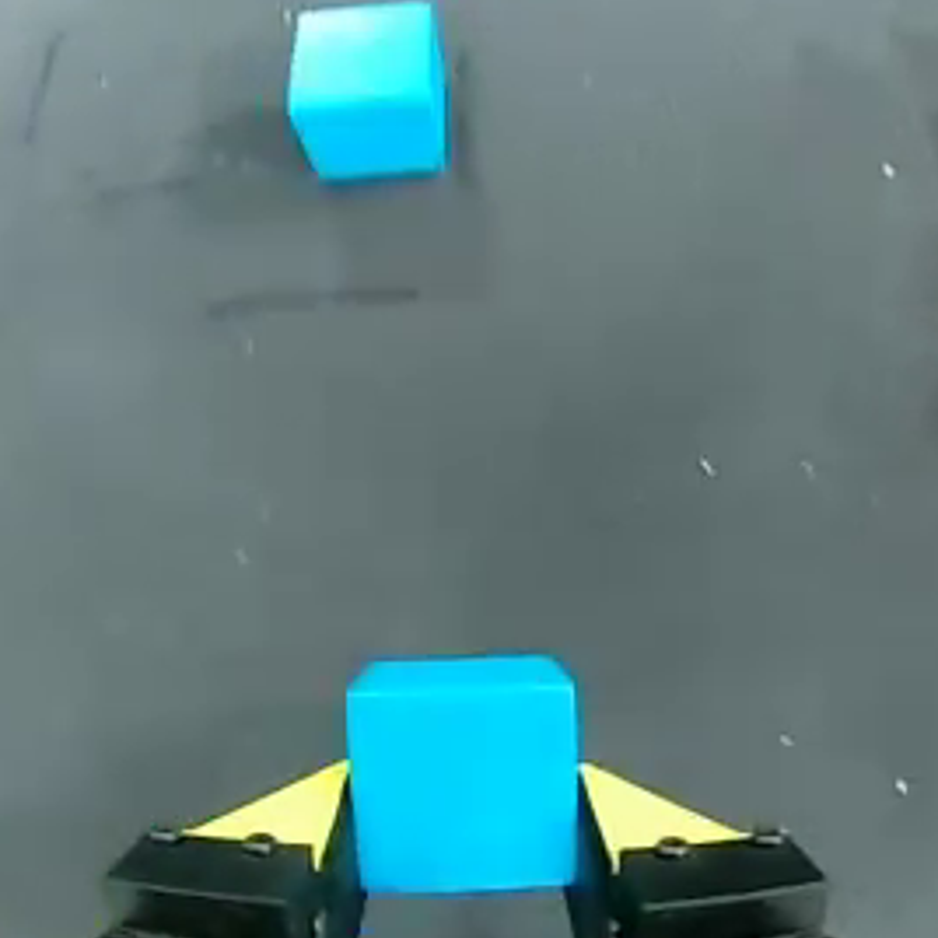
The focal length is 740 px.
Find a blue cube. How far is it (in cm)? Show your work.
Location: (456, 743)
Opposite edges: (351, 775), (579, 775)
Size in pixels = 579 − 351 = 228 px
Actual size ≈ 3.0 cm
Depth = focal length × actual size ÷ size in pixels = 740 × 3.0 ÷ 228 = 9.7 cm
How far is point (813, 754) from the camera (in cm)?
14.0
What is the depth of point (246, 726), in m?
0.151
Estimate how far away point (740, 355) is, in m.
0.152
